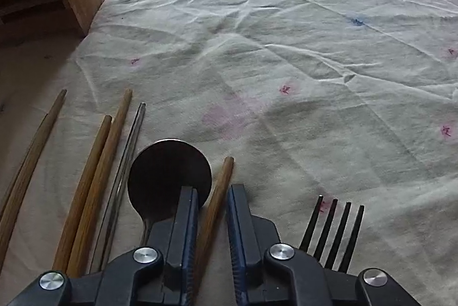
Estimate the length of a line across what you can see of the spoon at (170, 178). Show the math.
Actual span: about 3.7 cm
Edge pixels: (132, 205), (203, 155)
Span in the image = sqrt((203 - 132)^2 + (205 - 155)^2) = 87 px
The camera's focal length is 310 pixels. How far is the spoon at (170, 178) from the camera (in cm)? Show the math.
Depth = focal length * actual span / span in the image = 310 * 3.7 / 87 = 13.2 cm
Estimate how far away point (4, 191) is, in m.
0.141
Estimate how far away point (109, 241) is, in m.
0.121
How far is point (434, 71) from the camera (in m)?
0.150
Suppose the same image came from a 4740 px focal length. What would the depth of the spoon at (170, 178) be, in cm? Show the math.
Depth = focal length * actual span / span in the image = 4740 * 3.7 / 87 = 201.6 cm
